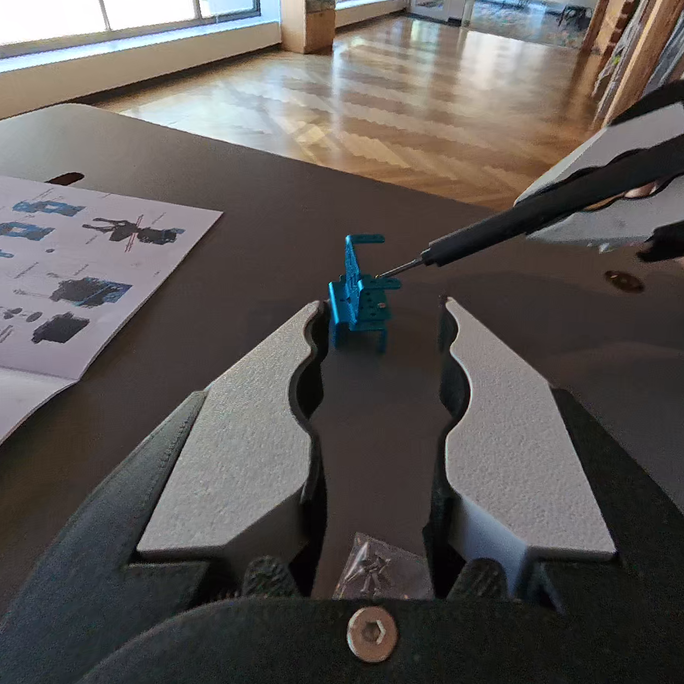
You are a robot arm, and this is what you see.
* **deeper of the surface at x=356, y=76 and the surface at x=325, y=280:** the surface at x=356, y=76
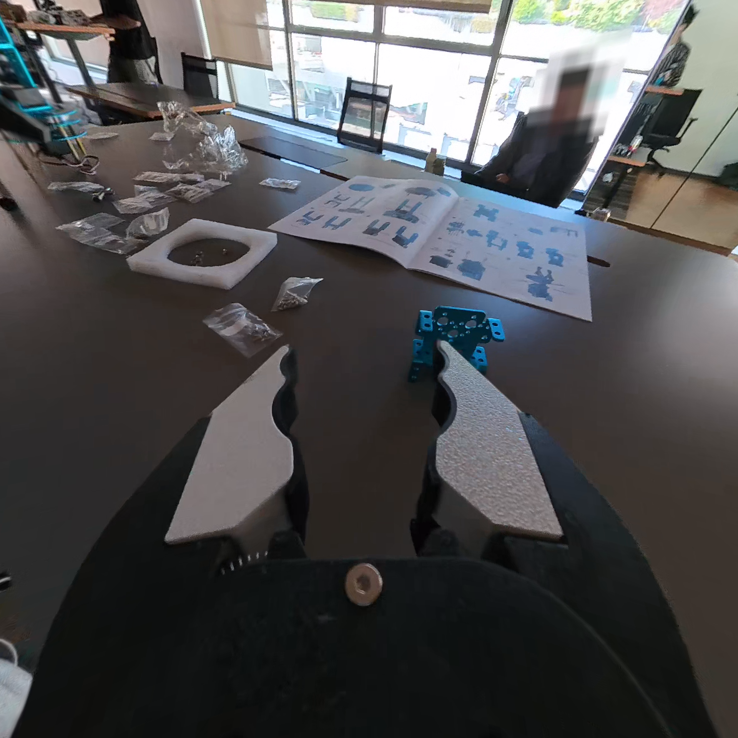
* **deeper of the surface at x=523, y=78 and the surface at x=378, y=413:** the surface at x=523, y=78
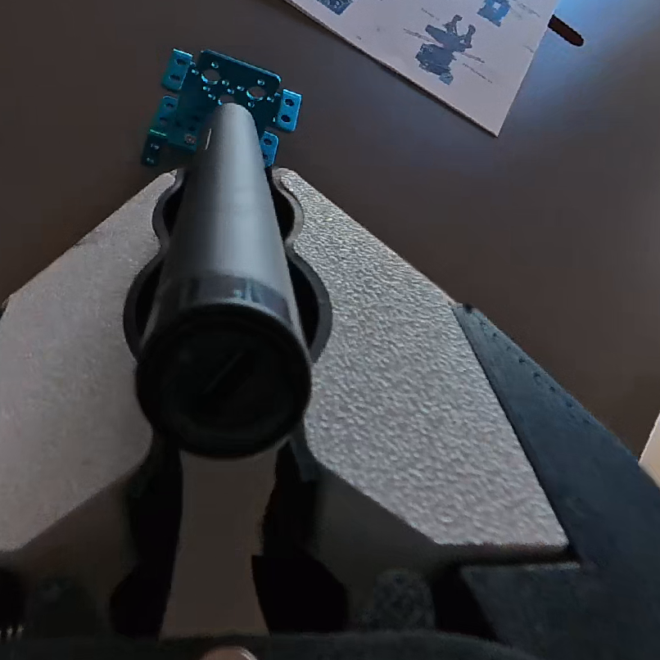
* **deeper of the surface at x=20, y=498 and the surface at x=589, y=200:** the surface at x=589, y=200
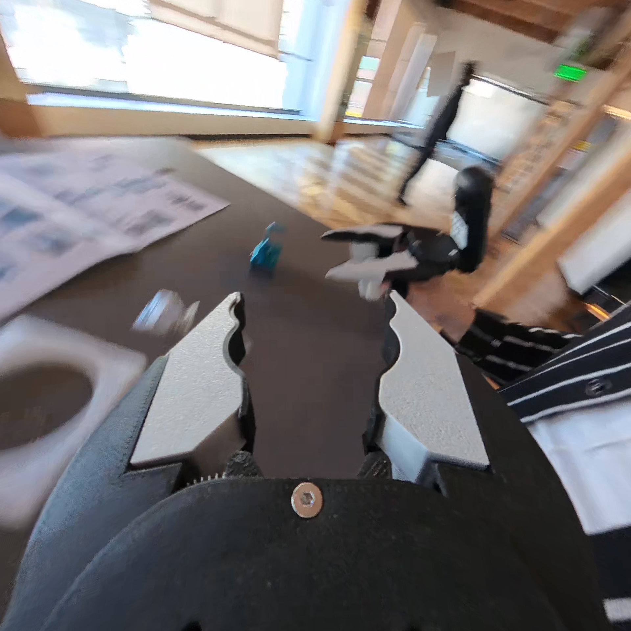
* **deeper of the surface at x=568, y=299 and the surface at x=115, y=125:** the surface at x=568, y=299
